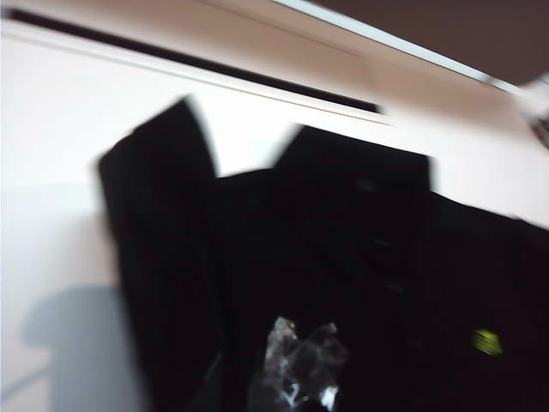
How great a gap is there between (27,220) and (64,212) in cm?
1.8

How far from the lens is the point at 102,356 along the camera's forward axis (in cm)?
20.1

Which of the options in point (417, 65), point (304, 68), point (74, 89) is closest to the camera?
point (74, 89)

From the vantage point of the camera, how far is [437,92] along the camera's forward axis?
1.942 ft

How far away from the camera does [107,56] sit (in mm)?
293

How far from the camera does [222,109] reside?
33.1cm

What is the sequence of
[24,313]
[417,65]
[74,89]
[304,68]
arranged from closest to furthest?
[24,313] → [74,89] → [304,68] → [417,65]

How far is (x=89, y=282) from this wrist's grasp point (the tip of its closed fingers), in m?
0.153

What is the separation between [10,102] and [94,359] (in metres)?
0.162

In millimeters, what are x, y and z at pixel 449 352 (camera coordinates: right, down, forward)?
(127, 111, 298)

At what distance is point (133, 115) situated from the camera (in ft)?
0.921

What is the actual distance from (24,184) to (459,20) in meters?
0.556

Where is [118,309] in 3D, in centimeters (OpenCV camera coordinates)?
(-9.0, 5.6, 21.5)

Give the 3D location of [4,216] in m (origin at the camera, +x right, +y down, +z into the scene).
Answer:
(-0.147, 0.005, 0.208)

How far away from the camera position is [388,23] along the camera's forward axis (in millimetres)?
511

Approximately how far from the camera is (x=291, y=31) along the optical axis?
0.448 meters

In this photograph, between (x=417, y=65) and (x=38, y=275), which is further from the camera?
(x=417, y=65)

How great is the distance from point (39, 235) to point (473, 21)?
1.923 feet

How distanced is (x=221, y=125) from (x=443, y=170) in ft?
0.992

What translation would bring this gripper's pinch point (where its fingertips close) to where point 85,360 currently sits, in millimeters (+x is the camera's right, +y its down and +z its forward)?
(-89, 39, 101)

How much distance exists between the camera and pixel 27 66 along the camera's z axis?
0.255 metres

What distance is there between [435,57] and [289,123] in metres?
0.382

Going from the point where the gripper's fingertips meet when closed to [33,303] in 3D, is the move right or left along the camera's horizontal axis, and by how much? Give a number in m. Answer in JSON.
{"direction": "left", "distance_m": 0.115}

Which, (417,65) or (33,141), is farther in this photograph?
(417,65)

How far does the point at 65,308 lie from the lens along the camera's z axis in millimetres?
202

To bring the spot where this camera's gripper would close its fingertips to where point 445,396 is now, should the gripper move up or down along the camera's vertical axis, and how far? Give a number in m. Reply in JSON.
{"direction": "down", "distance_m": 0.095}

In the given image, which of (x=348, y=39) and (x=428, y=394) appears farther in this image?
(x=348, y=39)
